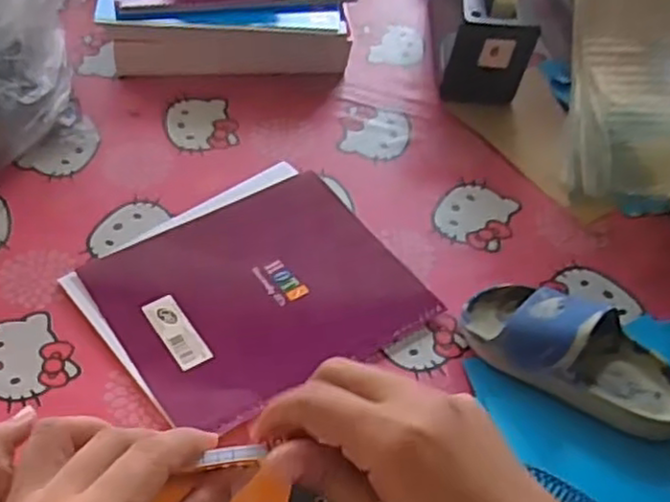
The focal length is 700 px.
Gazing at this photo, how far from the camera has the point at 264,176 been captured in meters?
0.687

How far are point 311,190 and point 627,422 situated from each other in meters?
0.336

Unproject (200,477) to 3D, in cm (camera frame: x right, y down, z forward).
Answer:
(-5.6, 9.5, 28.1)

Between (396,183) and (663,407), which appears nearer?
(663,407)

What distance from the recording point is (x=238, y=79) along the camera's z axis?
0.787 metres

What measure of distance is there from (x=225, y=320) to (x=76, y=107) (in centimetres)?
30.0

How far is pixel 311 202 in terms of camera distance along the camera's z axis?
2.219 feet

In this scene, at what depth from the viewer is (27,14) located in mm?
641

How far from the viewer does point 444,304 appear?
0.612 m

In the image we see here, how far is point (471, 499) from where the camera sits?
24.6cm

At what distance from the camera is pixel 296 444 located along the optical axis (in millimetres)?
265

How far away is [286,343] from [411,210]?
204 mm

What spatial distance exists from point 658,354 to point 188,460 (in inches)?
17.04

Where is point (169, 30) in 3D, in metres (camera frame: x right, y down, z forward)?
(-0.177, -0.228, 0.755)

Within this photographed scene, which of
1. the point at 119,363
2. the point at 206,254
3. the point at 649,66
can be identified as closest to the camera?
the point at 119,363

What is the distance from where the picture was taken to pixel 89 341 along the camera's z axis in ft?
1.782

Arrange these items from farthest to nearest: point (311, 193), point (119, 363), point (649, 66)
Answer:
point (649, 66)
point (311, 193)
point (119, 363)

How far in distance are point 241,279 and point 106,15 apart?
0.337 metres

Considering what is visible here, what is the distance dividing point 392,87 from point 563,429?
0.424 metres

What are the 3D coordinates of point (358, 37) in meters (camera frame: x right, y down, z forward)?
(0.021, -0.241, 0.859)

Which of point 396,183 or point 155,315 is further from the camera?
point 396,183

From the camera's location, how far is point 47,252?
0.596 metres
